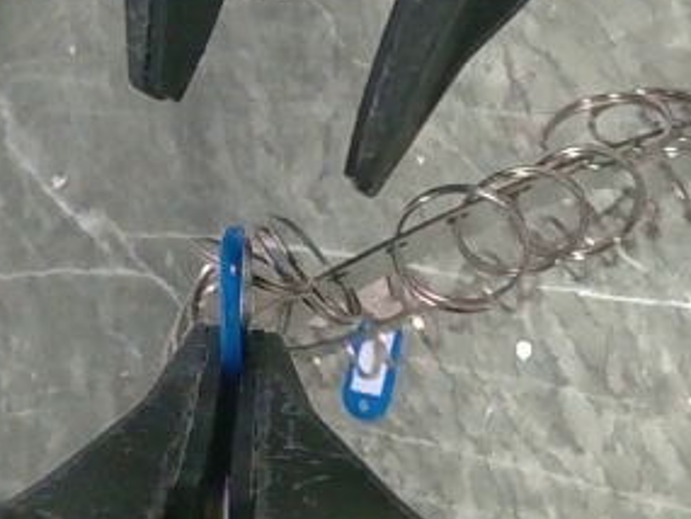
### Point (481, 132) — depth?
roughly 428 millimeters

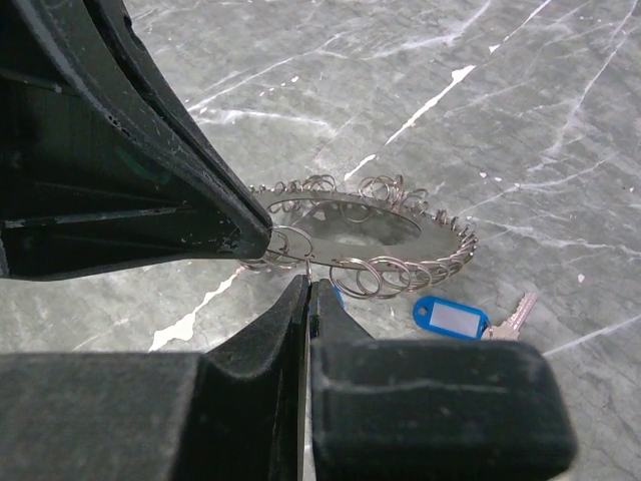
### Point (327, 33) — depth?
roughly 347 millimeters

